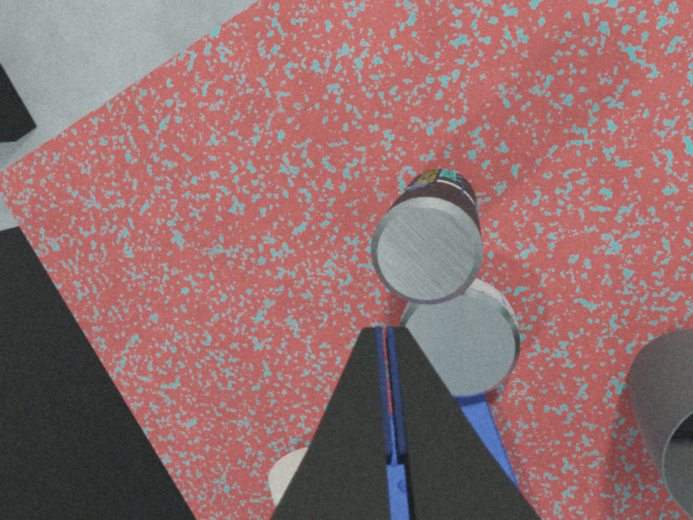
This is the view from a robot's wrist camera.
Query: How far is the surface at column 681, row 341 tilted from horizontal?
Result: 81°
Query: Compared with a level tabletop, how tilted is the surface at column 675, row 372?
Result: 87°
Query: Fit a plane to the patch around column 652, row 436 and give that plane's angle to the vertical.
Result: 1°
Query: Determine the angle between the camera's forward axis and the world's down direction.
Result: 21°
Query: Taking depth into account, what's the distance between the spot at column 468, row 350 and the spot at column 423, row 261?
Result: 0.138 m
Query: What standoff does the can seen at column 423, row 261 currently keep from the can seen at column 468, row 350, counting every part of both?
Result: 0.026 m
